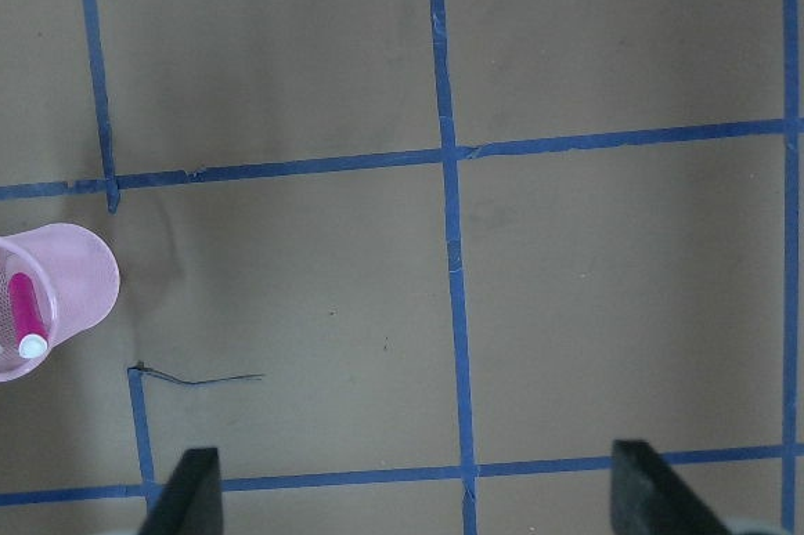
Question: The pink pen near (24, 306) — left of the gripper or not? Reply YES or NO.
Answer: YES

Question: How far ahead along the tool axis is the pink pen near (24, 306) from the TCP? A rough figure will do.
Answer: 22 centimetres

